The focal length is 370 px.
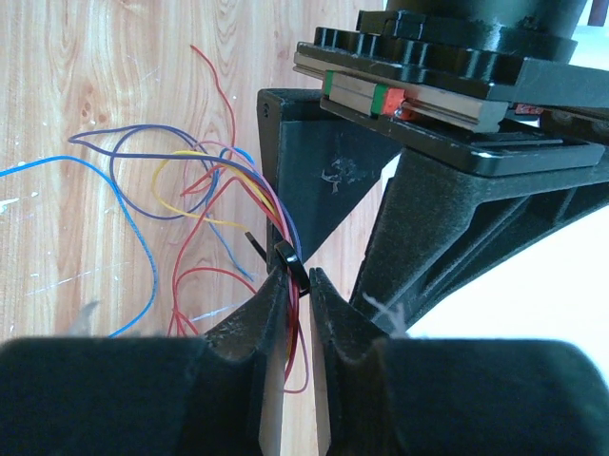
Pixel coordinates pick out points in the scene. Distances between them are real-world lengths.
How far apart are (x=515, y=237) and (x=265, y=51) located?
33.0 centimetres

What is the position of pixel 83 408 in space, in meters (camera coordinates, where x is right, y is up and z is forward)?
(-0.018, -0.015, 0.029)

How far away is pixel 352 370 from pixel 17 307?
0.231 meters

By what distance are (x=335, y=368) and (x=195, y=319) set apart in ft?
0.833

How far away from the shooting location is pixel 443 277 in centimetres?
12.0

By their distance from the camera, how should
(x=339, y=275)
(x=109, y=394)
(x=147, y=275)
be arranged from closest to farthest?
(x=109, y=394) → (x=147, y=275) → (x=339, y=275)

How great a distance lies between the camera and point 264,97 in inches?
5.74

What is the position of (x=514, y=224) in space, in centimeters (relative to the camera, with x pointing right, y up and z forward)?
(7.3, 0.0, 12.5)

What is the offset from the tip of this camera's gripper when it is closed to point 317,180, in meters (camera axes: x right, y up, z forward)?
(0.013, 0.038, 0.007)

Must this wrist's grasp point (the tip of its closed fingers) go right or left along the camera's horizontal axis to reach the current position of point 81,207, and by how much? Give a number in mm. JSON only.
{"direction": "left", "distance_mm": 135}

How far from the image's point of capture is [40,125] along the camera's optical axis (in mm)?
219

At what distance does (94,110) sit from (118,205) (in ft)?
0.212

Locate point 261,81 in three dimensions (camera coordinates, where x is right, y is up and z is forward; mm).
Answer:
(-41, 145, 370)

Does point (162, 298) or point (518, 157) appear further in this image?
point (162, 298)

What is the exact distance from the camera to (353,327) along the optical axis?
0.086 metres

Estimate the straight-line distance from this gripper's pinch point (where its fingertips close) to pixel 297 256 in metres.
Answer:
0.015

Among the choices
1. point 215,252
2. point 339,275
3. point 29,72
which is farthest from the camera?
point 339,275

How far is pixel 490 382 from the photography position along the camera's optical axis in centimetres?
3.2

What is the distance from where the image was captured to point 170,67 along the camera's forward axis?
28.9 cm

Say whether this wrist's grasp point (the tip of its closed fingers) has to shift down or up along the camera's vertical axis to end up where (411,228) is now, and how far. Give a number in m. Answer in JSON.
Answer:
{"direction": "up", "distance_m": 0.019}

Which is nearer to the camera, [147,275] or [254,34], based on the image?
[147,275]

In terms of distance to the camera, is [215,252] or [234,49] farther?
[234,49]

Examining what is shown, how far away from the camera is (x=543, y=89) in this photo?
8.9 centimetres

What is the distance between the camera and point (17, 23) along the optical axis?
0.211m

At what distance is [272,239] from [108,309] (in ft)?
0.516

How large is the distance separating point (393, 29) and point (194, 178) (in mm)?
232

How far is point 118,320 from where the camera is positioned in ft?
0.831
